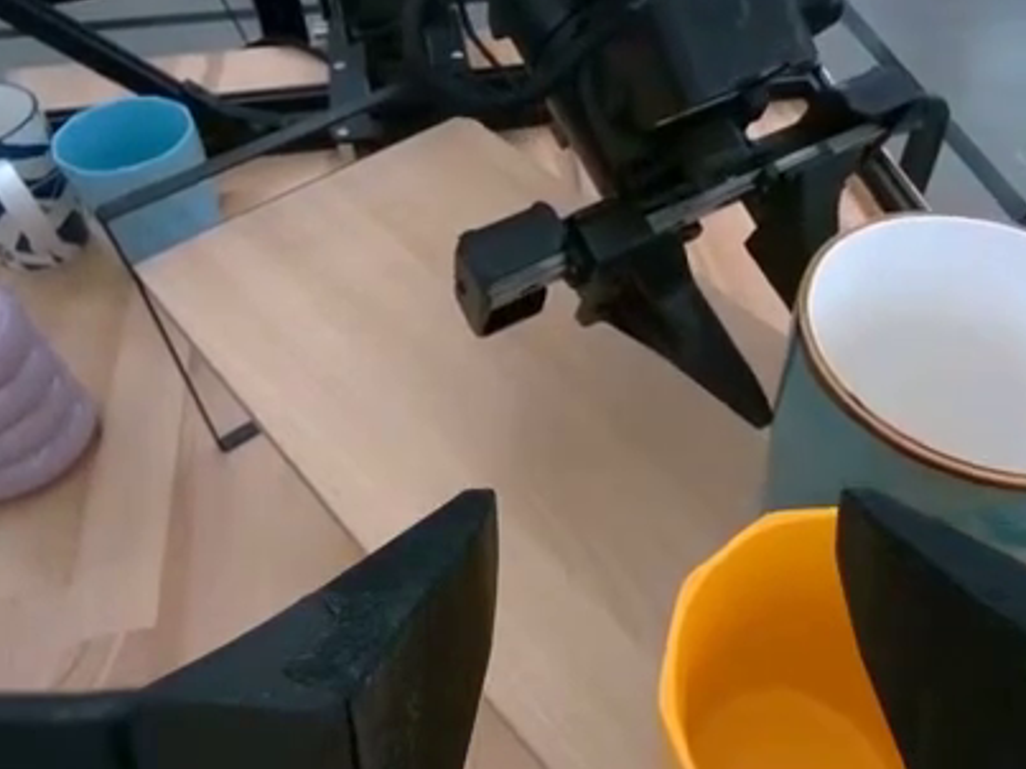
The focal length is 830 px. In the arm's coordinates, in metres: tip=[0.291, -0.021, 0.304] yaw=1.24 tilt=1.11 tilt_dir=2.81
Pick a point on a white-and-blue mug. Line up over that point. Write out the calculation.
White-and-blue mug: at (981, 398)
Spot straight below the gripper: below the image
Gap right in the image ≈ 0.084 m
Gap up in the image ≈ 0.075 m
Image right, in the arm's axes = (cos(yaw), sin(yaw)) = (cos(1.24), sin(1.24)) = (0.325, 0.946)
Image up, in the arm's axes = (-sin(yaw), cos(yaw)) = (-0.946, 0.325)
Move = gap right × image right + gap up × image up = 0.084 × (0.325, 0.946) + 0.075 × (-0.946, 0.325) = (-0.044, 0.104) m
Goal = tip + move = (0.291, -0.021) + (-0.044, 0.104) = (0.247, 0.083) m
Length of the move = √((-0.044)² + 0.104²) = 0.113 m
Lined up to begin with (within 0.02 m)? 0.113 ≥ 0.02, so no
